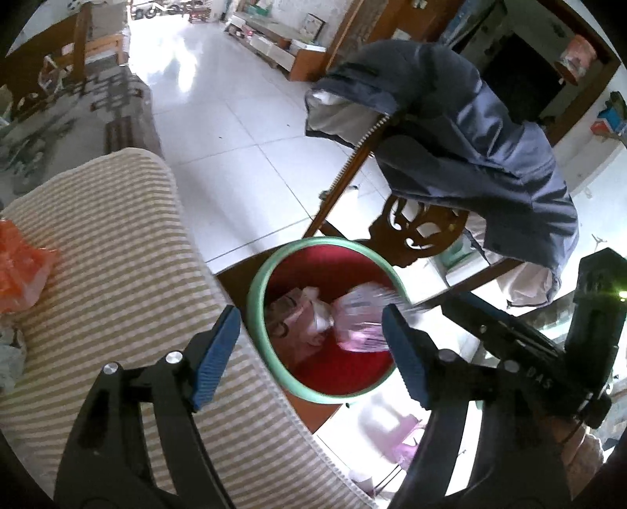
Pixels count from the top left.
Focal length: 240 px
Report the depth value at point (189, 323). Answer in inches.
approx. 6.9 in
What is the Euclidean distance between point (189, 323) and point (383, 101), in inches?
approx. 16.4 in
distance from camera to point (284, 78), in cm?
approx. 194.4 cm
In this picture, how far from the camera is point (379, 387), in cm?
approx. 27.8 cm
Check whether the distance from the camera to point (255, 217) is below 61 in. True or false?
true
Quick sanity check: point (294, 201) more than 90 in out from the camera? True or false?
false
